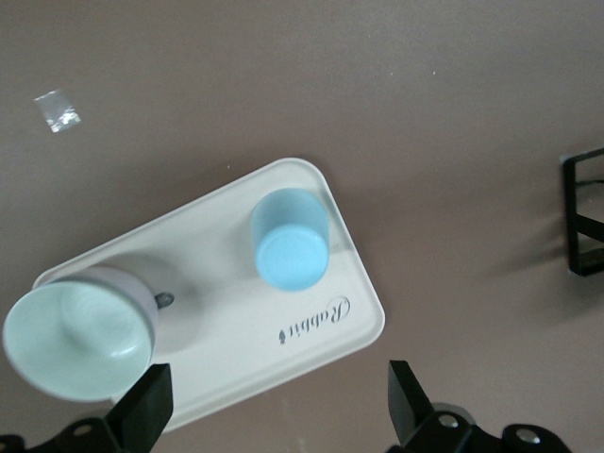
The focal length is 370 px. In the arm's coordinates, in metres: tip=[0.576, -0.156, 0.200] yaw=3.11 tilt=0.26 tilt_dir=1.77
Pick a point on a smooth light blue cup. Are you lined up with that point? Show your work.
Smooth light blue cup: pixel (290, 224)
Where the gripper would land: (280, 262)
Offset right in the picture ≈ 0.008 m
Offset up in the picture ≈ 0.027 m
Picture right, in the arm's axes = (cos(yaw), sin(yaw)) = (cos(3.11), sin(3.11)) = (-1.000, 0.032)
Picture up, in the arm's axes = (-sin(yaw), cos(yaw)) = (-0.032, -1.000)
Move = offset right × picture right + offset up × picture up = 0.008 × (-1.000, 0.032) + 0.027 × (-0.032, -1.000) = (-0.009, -0.027) m
Target = tip + move = (0.576, -0.156) + (-0.009, -0.027) = (0.567, -0.183) m
Length of the move = √((-0.009)² + (-0.027)²) = 0.028 m
Lined up (within 0.02 m)? 0.028 ≥ 0.02, so no
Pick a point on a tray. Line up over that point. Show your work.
Tray: pixel (236, 337)
Where the gripper would land: (280, 262)
Offset right in the picture ≈ -0.052 m
Offset up in the picture ≈ -0.124 m
Picture right, in the arm's axes = (cos(yaw), sin(yaw)) = (cos(3.11), sin(3.11)) = (-1.000, 0.032)
Picture up, in the arm's axes = (-sin(yaw), cos(yaw)) = (-0.032, -1.000)
Move = offset right × picture right + offset up × picture up = -0.052 × (-1.000, 0.032) + (-0.124) × (-0.032, -1.000) = (0.056, 0.122) m
Target = tip + move = (0.576, -0.156) + (0.056, 0.122) = (0.632, -0.034) m
Length of the move = √(0.056² + 0.122²) = 0.134 m
Already lined up (within 0.02 m)? 0.134 ≥ 0.02, so no
